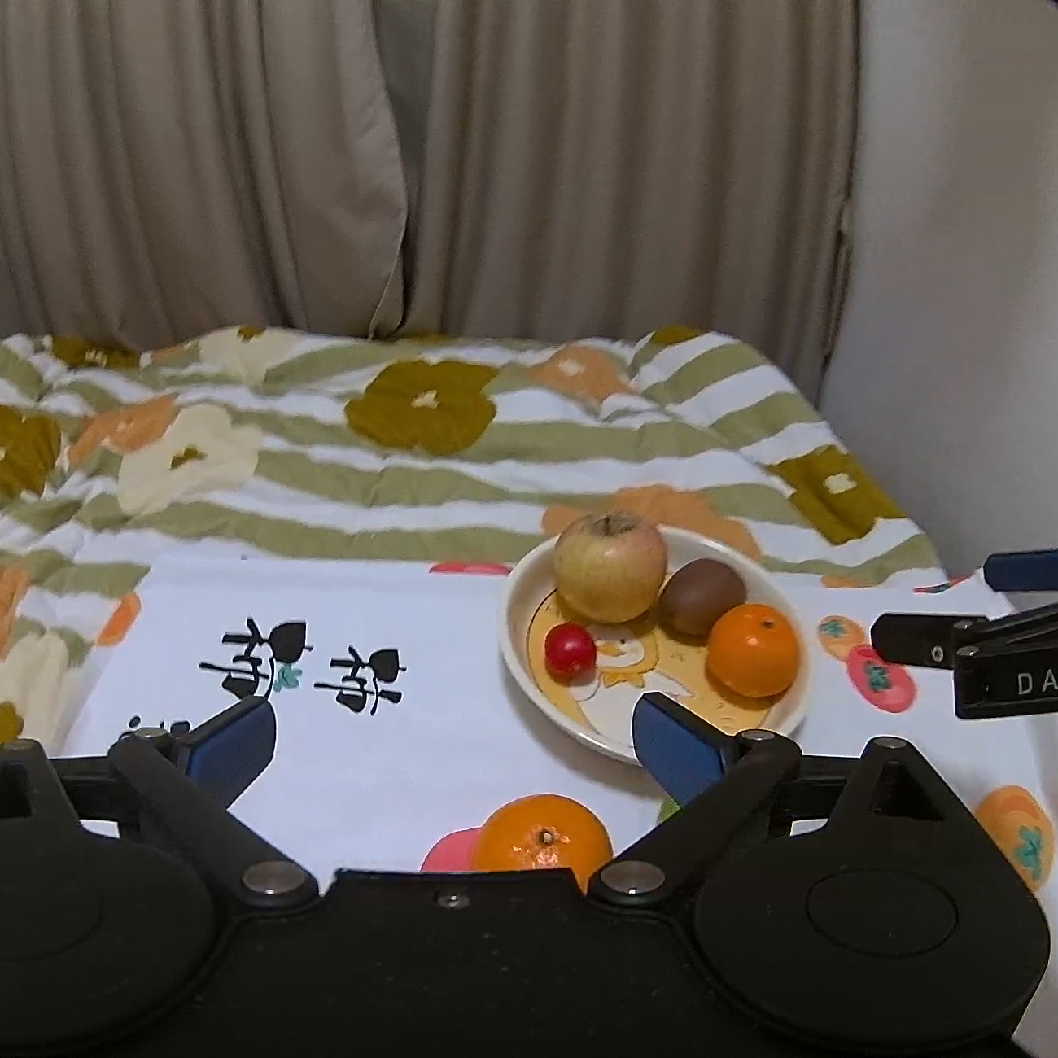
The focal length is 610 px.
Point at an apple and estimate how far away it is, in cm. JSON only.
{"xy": [609, 565], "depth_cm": 34.5}
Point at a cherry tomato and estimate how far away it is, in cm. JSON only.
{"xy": [570, 651], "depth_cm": 33.4}
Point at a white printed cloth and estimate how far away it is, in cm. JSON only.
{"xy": [380, 757], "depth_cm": 31.2}
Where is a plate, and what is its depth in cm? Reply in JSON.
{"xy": [799, 692], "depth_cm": 30.0}
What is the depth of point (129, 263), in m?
1.22
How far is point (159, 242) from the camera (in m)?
1.17
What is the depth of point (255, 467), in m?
0.85
